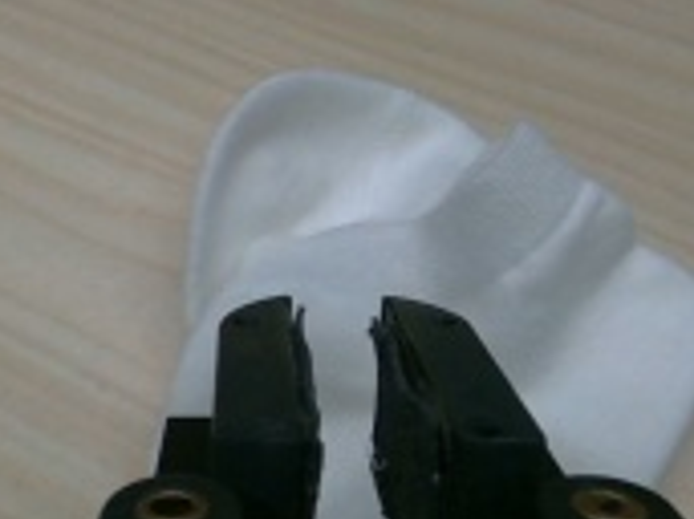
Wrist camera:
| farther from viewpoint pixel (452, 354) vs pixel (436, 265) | pixel (436, 265) |
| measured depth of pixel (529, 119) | 20.5 cm |
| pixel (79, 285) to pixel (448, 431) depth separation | 9.7 cm |
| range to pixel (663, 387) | 15.0 cm |
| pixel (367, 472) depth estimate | 13.8 cm |
